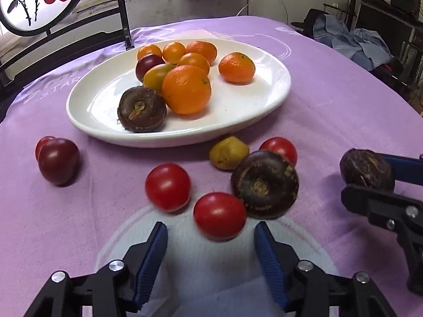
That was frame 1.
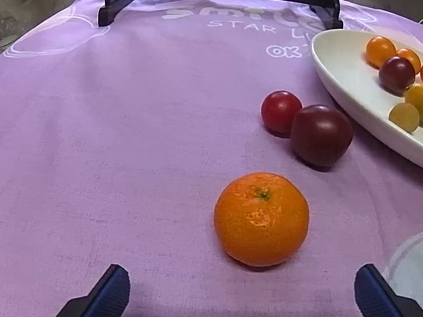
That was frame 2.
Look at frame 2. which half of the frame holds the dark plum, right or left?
right

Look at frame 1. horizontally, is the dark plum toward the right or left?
left

